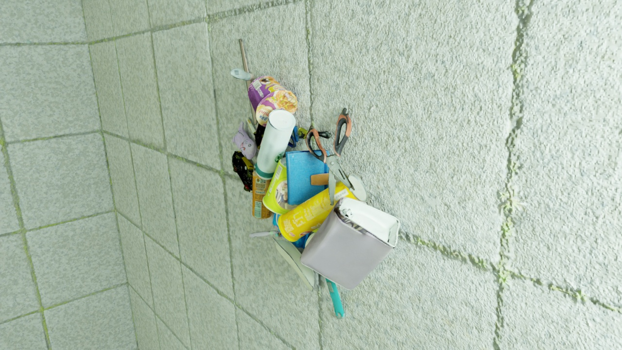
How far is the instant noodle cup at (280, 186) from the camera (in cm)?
113.6
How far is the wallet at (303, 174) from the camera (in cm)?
106.9
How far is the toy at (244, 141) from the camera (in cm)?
132.4
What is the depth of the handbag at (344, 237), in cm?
96.3
